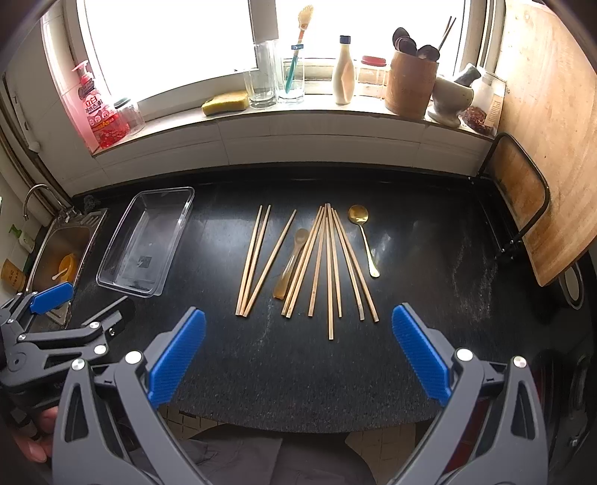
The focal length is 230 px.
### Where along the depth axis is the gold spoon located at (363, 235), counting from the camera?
~17.4 in

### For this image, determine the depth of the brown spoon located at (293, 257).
~16.5 in

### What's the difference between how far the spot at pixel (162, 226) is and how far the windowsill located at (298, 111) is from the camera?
~3.1 in

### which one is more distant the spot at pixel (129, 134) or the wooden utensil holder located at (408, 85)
the spot at pixel (129, 134)

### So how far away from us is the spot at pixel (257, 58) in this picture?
~14.1 in

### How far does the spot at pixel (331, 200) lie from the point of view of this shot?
~19.6 in

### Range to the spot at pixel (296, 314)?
~14.5 in

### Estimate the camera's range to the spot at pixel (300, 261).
~16.2 in

